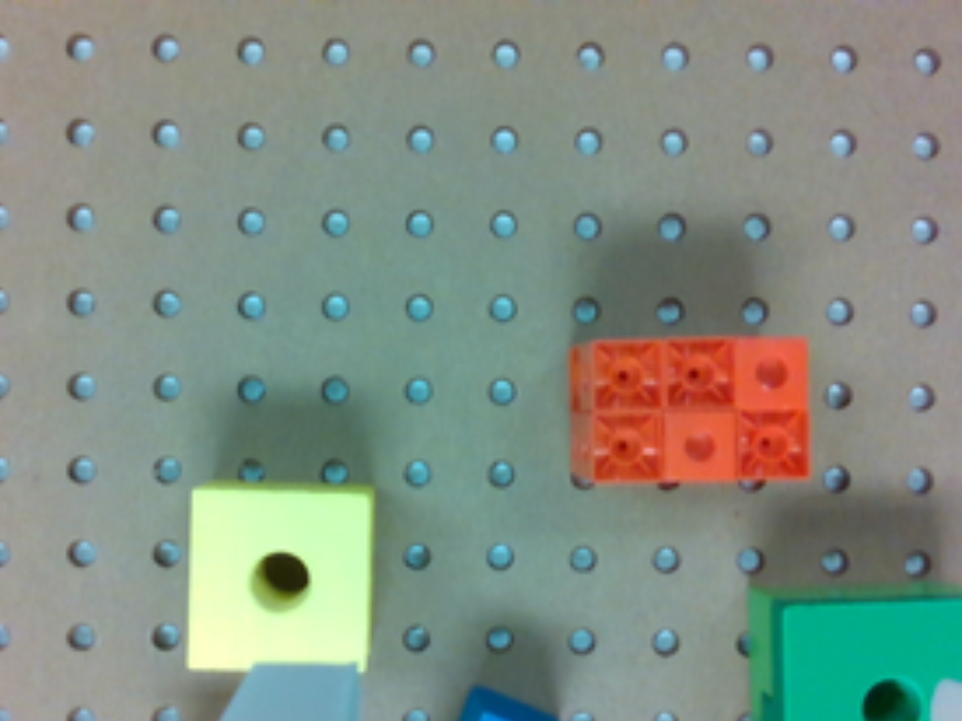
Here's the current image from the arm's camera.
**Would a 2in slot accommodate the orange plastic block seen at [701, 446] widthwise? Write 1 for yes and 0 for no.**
1

